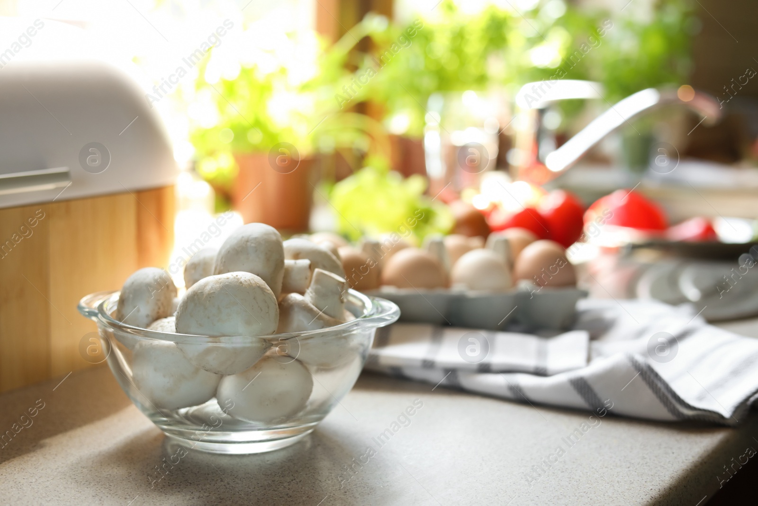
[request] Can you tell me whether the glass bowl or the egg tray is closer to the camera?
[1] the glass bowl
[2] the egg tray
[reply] 1
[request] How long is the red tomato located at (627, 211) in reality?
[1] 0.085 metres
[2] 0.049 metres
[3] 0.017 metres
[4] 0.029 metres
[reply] 1
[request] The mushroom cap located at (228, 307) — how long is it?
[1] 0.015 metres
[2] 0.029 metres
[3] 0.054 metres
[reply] 3
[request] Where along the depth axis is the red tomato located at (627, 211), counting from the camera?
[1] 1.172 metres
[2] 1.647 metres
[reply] 1
